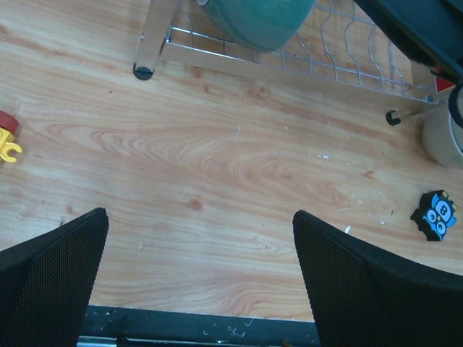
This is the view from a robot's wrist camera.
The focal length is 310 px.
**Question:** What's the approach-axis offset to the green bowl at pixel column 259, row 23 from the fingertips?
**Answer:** It's 0.20 m.

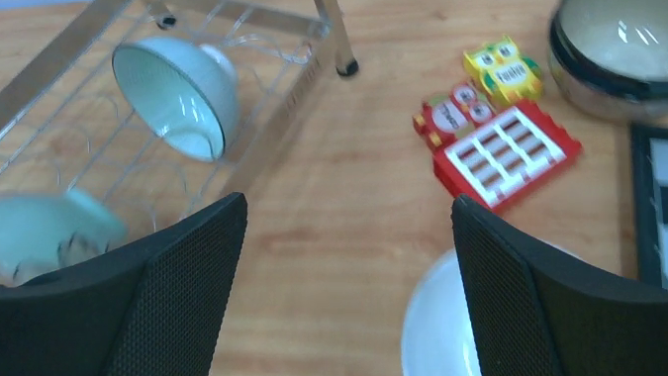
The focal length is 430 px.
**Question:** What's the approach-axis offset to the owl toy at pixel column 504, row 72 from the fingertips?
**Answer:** It's 0.22 m.

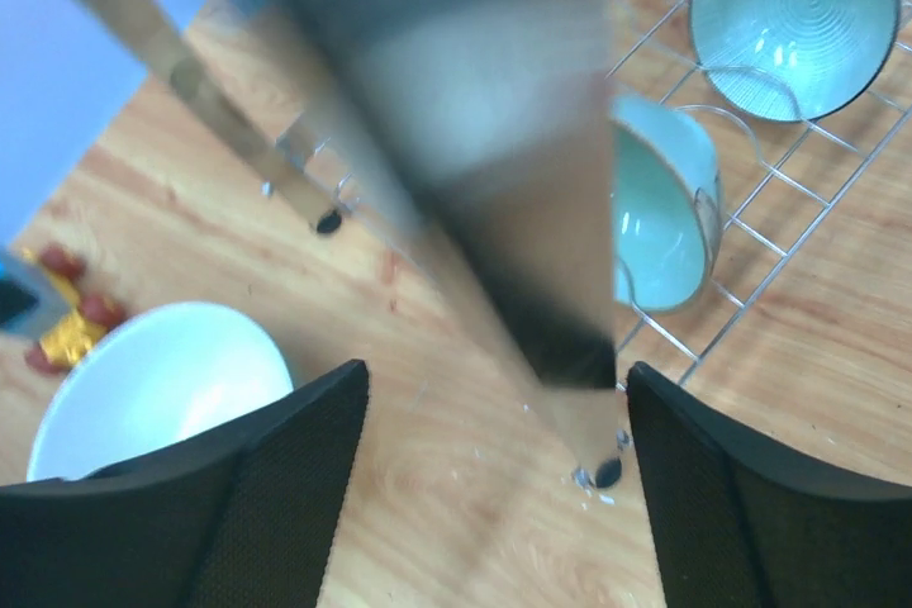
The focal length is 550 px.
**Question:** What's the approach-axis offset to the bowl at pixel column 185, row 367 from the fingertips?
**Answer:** It's 0.11 m.

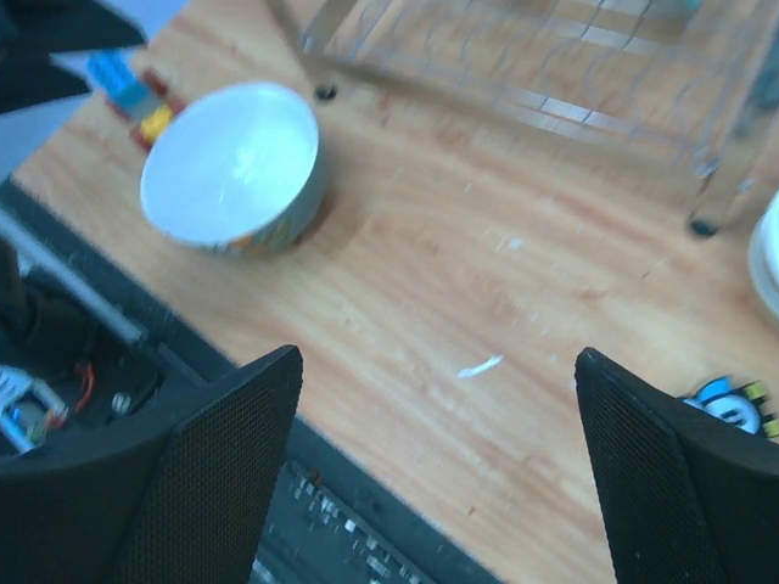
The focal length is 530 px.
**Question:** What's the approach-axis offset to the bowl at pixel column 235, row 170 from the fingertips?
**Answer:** It's 0.32 m.

